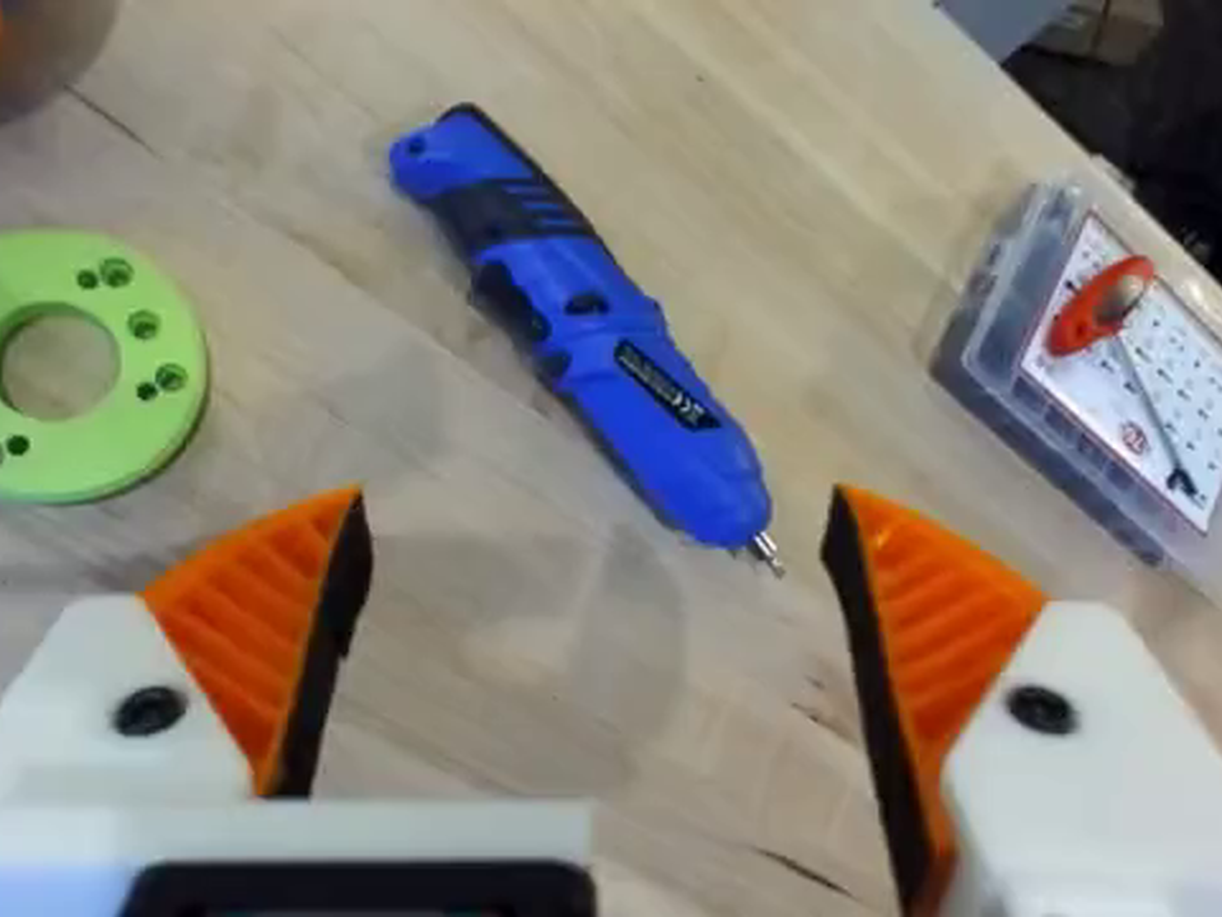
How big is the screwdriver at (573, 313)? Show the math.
True size ≈ 22.6 cm
Edges: (420, 129), (774, 553)
Size in the image = sqrt((774 - 420)^2 + (553 - 129)^2) = 552 px
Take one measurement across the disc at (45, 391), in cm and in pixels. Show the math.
True size ≈ 8.6 cm
Edges: (45, 233), (45, 500)
Size in the image = 500 - 233 = 267 px
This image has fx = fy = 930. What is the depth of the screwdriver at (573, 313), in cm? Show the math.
Distance = focal length * true size / size in the image = 930 * 22.6 / 552 = 38.1 cm
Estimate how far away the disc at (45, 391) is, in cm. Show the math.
Distance = focal length * true size / size in the image = 930 * 8.6 / 267 = 30.0 cm
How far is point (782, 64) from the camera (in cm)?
45.1
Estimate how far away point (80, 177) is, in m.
0.322
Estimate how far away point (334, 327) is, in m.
0.350
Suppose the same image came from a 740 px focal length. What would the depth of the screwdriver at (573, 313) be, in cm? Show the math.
Distance = focal length * true size / size in the image = 740 * 22.6 / 552 = 30.3 cm
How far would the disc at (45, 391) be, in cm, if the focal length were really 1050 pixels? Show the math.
Distance = focal length * true size / size in the image = 1050 * 8.6 / 267 = 33.8 cm
